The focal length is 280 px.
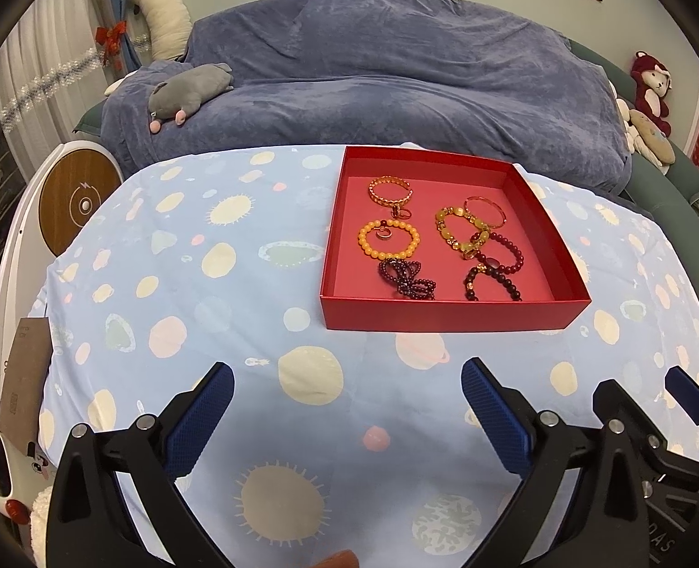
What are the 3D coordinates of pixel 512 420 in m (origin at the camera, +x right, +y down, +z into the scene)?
(0.047, 0.040, 0.064)

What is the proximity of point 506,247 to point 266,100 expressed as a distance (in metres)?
0.923

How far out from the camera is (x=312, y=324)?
0.238 m

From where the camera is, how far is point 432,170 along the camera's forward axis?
354 mm

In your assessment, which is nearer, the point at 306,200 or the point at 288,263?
the point at 288,263

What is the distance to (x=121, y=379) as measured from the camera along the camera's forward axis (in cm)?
19.6

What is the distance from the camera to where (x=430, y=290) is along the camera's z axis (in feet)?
0.806

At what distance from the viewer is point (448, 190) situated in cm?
35.3

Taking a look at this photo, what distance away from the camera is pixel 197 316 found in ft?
0.795

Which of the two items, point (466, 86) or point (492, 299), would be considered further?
point (466, 86)

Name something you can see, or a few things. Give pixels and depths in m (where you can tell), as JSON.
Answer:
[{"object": "orange bead bracelet", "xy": [388, 240]}, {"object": "tablecloth", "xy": [236, 276], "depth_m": 0.272}, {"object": "dark red bead bracelet", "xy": [502, 256]}, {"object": "red tray", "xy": [449, 319], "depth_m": 0.209}, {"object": "yellow stone bracelet", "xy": [461, 232]}, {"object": "twisted garnet strand", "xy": [404, 279]}]

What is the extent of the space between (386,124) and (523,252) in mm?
655

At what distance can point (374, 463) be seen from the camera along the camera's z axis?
0.548 ft

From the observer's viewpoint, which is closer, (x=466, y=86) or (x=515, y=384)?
(x=515, y=384)

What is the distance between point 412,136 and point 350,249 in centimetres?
66.4

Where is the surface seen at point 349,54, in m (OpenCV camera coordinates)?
(0.005, -0.977, 0.893)

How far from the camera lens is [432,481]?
156 millimetres

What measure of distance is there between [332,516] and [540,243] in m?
0.338
